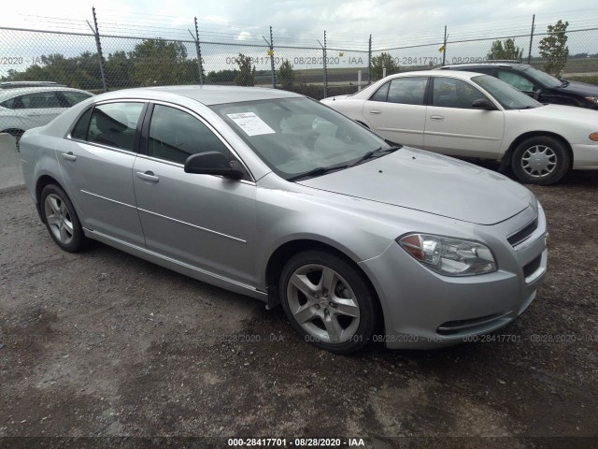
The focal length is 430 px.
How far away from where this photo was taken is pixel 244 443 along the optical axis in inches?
81.5

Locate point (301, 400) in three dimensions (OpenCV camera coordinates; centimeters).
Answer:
(1, 94, 231)

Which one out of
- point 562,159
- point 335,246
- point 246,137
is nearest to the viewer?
point 335,246

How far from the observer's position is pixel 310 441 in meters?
2.07

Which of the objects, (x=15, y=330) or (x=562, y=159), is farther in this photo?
(x=562, y=159)

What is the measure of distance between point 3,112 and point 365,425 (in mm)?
9371

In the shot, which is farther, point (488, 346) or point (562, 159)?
point (562, 159)

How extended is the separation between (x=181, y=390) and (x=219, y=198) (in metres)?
1.17

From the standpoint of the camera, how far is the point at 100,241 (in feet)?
13.1

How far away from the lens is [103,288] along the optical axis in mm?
3588

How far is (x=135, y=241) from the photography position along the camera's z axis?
350 centimetres

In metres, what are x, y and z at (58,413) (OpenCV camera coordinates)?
(-1.27, 1.00, 2.29)

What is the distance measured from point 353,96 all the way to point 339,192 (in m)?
5.27

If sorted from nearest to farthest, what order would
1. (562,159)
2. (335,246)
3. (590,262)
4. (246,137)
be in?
(335,246) < (246,137) < (590,262) < (562,159)

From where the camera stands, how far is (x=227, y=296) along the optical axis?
3.39 metres

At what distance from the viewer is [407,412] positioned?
221 centimetres

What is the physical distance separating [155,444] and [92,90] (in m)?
9.36

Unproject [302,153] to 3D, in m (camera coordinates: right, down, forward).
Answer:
(0.02, -0.48, 2.97)

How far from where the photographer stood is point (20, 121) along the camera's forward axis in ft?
28.5

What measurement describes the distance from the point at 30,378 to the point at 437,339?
236 centimetres

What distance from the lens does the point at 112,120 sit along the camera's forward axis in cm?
360

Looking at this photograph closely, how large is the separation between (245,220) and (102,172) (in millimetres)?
1524

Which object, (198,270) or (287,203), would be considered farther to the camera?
(198,270)
